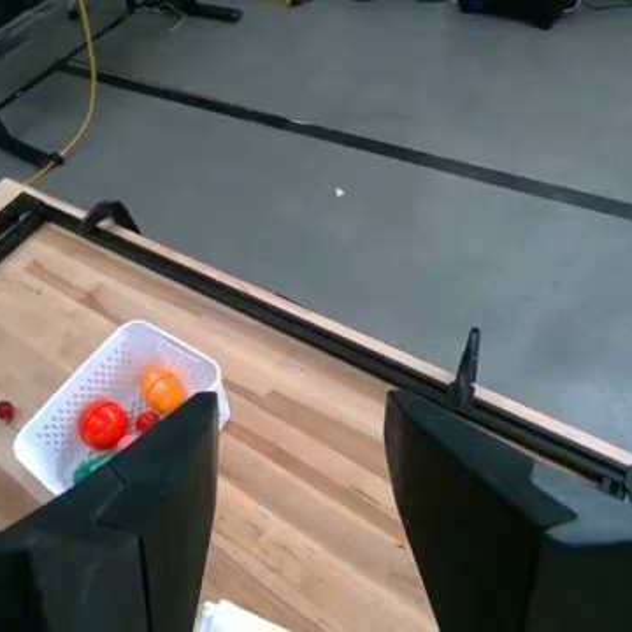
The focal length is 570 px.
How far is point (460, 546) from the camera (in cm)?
7.5
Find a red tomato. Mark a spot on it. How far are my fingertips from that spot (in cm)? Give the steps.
Where the fingertips would meet: pixel (311, 415), depth ≈ 10.9 cm
Red tomato: pixel (106, 423), depth ≈ 61.8 cm
Forward = object depth - fingertip depth = 61.8 - 10.9 = 50.9 cm
Right of the fingertips ≈ -17.3 cm
Down from the fingertips ≈ 9.6 cm
Distance = sqrt(forward^2 + right^2 + down^2) = sqrt(50.9^2 + (-17.3)^2 + 9.6^2) = 54.6 cm
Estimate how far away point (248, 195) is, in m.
2.246
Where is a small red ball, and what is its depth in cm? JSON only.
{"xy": [4, 409], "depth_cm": 70.5}
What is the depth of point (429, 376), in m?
0.614
